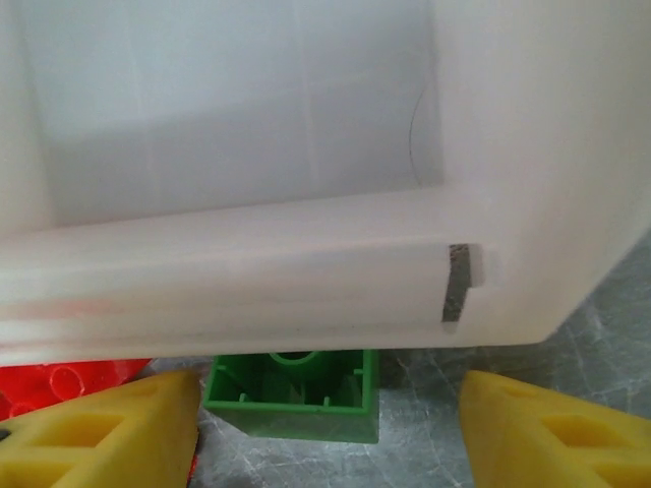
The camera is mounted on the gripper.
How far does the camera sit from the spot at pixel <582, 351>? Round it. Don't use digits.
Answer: Nine centimetres
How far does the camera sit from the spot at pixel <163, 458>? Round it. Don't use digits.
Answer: Seven centimetres
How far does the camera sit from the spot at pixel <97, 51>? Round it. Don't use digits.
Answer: Ten centimetres
